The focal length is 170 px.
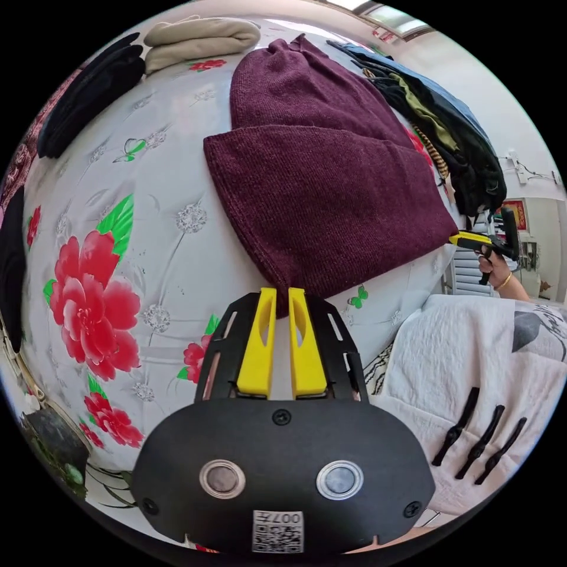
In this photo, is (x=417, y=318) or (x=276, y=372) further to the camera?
(x=417, y=318)

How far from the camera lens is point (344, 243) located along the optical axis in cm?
17.0

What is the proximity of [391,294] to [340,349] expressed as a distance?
0.200 metres

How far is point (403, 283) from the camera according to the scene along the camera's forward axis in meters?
0.230

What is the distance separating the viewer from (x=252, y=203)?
146 millimetres

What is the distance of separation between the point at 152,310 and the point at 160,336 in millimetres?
28

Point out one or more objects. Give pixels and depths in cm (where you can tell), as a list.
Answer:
- burgundy skirt [331,195]: 16.7 cm
- flowered bed [118,248]

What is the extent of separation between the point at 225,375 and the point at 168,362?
0.435ft

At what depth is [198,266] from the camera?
14.5 centimetres

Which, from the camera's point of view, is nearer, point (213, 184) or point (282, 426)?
point (282, 426)

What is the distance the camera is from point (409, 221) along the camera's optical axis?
20.1 centimetres

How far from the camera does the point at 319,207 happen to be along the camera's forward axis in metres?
0.166

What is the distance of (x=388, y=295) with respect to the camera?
0.724ft

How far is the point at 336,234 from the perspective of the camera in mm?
170

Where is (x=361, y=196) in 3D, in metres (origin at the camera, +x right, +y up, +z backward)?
(0.094, 0.115, -0.175)

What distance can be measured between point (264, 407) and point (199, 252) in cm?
14.3

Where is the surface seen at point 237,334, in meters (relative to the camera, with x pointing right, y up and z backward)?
(-0.025, -0.024, -0.082)

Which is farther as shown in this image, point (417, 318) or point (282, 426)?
point (417, 318)
